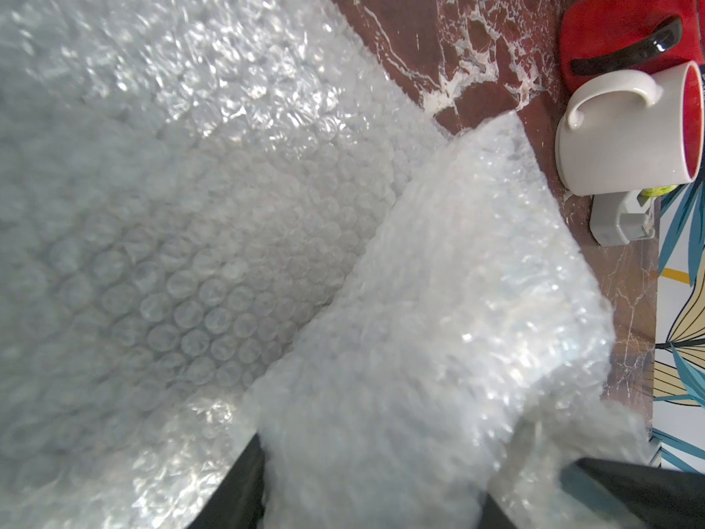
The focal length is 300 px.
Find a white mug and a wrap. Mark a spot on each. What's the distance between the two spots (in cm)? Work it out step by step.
White mug: at (625, 132), depth ≈ 23.3 cm
Wrap: at (153, 275), depth ≈ 10.5 cm
Difference in the image plane ≈ 30.6 cm
Depth difference = 23.3 - 10.5 = 12.8 cm
Distance = √(difference in the image plane² + depth difference²) = √(30.6² + 12.8²) = 33.2 cm
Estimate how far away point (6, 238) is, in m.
0.085
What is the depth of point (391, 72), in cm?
16.6
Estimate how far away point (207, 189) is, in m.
0.113
